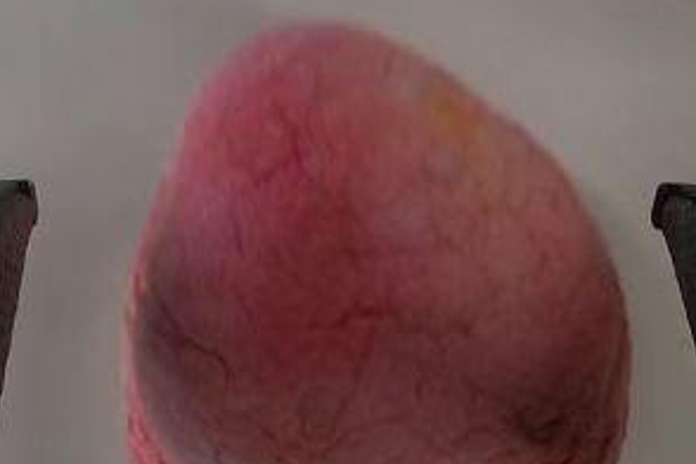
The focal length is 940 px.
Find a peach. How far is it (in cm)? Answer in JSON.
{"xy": [377, 299], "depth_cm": 8.9}
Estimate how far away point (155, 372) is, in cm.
9.3
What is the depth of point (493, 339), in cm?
9.0
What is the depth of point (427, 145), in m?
0.096
